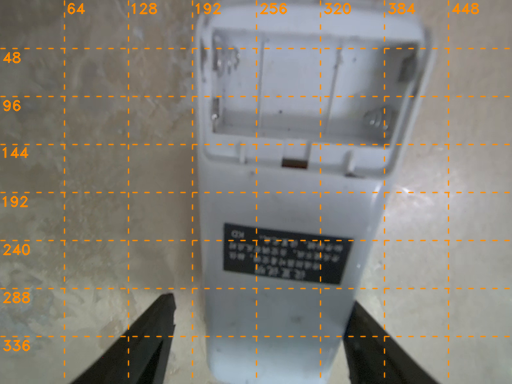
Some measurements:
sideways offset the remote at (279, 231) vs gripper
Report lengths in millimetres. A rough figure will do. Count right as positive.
8
